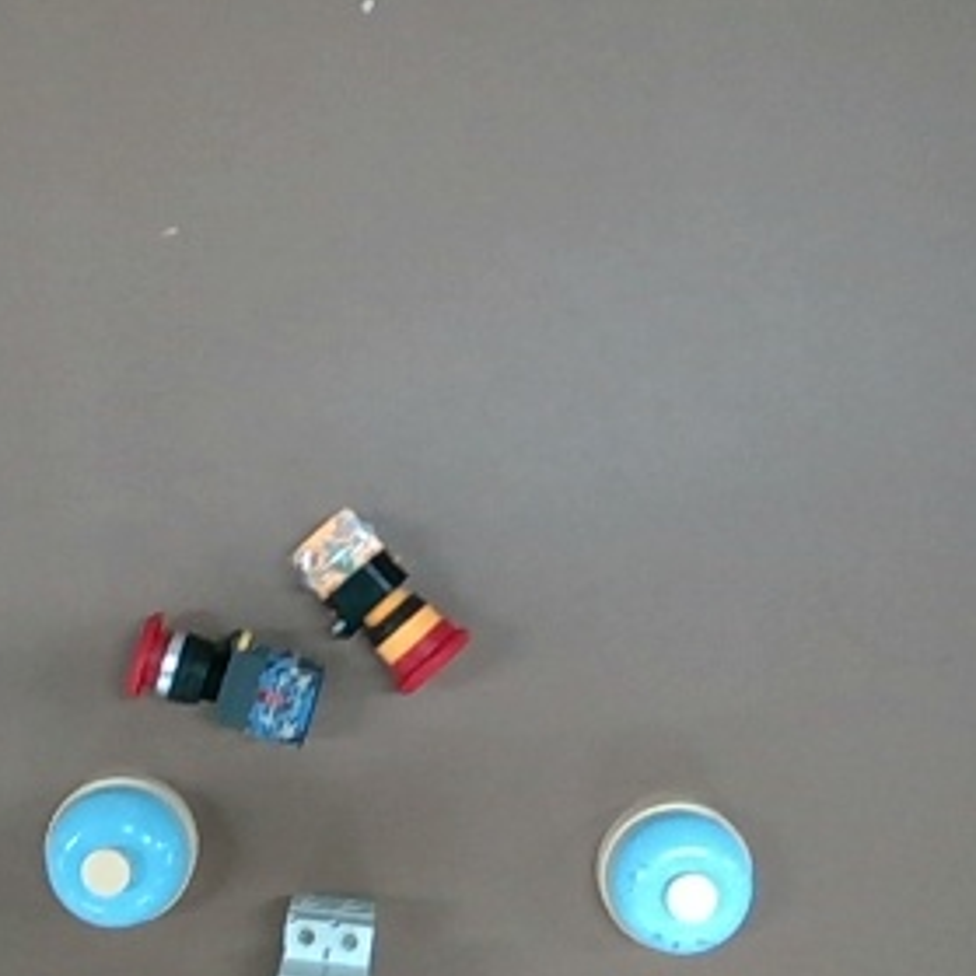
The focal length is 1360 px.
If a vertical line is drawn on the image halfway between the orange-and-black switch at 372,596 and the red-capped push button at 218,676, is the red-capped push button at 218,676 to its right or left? left
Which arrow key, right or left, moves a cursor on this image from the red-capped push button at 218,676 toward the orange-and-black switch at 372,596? right
